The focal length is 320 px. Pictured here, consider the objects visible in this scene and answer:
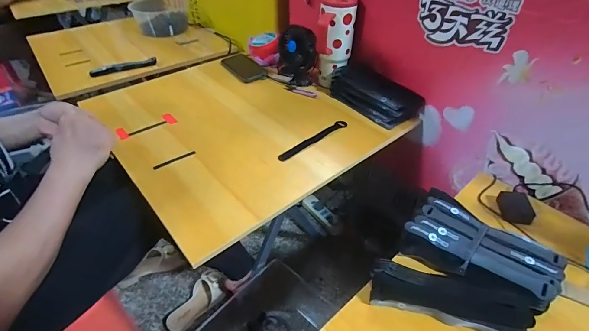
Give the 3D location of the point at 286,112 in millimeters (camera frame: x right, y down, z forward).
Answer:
(-20, -136, 827)

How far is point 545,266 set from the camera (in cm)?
46.0

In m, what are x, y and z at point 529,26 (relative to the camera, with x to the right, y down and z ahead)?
(0.429, -0.254, 0.585)

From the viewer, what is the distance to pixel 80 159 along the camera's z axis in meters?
0.510

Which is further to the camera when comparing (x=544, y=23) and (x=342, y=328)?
(x=544, y=23)

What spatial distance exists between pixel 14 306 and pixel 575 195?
36.62 inches

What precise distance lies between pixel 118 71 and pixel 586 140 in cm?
128.4

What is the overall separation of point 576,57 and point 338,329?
597mm

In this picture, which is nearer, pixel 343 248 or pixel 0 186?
pixel 0 186

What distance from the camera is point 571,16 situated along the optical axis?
537 mm

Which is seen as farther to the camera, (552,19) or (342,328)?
(552,19)

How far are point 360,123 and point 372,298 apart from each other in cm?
43.8

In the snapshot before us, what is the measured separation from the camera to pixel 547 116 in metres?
0.604

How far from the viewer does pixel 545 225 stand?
58.8cm

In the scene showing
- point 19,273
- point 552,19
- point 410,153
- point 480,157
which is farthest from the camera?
point 410,153

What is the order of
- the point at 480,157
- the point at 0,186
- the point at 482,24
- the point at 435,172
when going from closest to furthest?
1. the point at 0,186
2. the point at 482,24
3. the point at 480,157
4. the point at 435,172

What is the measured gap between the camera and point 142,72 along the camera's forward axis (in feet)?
3.684

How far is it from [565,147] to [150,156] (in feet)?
2.606

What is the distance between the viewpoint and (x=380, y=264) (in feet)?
1.505

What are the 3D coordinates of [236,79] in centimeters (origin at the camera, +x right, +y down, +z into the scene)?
(-17.3, -25.6, 94.7)

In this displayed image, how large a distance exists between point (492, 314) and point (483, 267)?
0.204 feet

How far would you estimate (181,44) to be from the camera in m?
1.419

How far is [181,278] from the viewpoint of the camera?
1.028m
